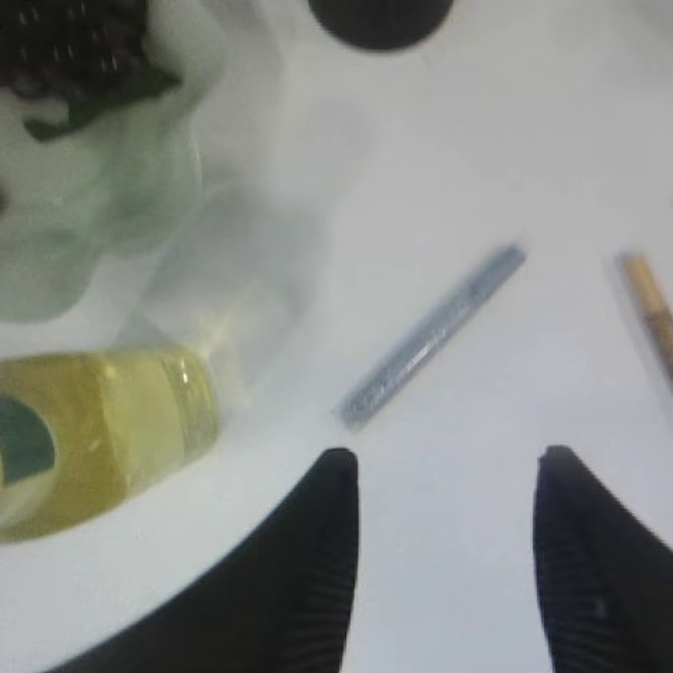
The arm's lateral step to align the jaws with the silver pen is 0.2 inches left.
